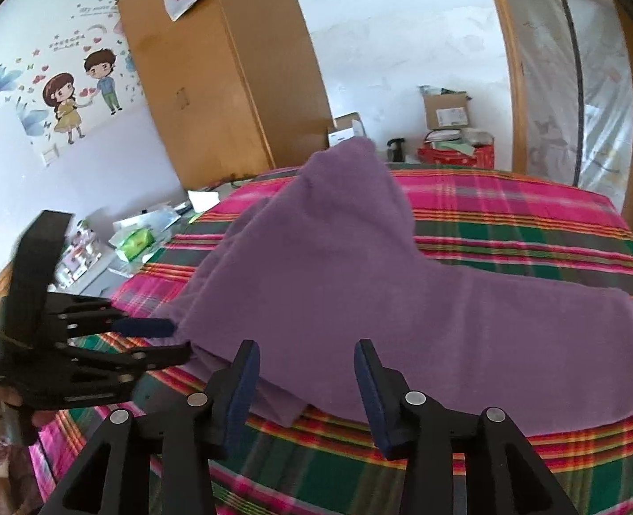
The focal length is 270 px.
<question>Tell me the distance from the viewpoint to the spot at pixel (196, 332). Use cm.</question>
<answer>16 centimeters</answer>
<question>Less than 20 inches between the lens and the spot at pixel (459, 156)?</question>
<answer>no</answer>
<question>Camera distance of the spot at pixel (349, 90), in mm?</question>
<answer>1232 millimeters</answer>
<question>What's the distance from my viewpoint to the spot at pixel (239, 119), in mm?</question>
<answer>995 millimeters</answer>
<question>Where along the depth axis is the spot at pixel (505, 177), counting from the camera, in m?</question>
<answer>0.36 meters</answer>
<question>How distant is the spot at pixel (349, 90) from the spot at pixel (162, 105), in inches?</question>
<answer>40 inches</answer>
